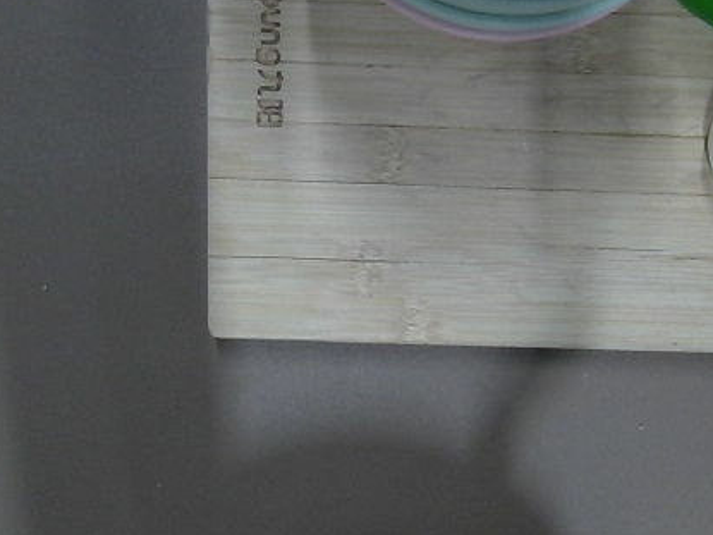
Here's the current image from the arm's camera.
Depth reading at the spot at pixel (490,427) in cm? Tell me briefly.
33.5 centimetres from the camera.
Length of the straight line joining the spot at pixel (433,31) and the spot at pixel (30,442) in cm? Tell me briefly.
Around 23.8 centimetres.
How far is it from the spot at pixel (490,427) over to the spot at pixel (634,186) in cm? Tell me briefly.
Approximately 11.5 centimetres.
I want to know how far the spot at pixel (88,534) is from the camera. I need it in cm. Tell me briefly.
It's roughly 34.6 centimetres from the lens.
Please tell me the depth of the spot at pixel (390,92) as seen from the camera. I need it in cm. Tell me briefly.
It's 30.6 centimetres away.
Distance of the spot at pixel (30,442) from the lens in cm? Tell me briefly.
The camera is 34.1 centimetres from the spot at pixel (30,442).
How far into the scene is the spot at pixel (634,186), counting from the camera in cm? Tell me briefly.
Estimated at 31.0 centimetres.
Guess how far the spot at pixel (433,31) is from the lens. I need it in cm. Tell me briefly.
The depth is 30.3 centimetres.
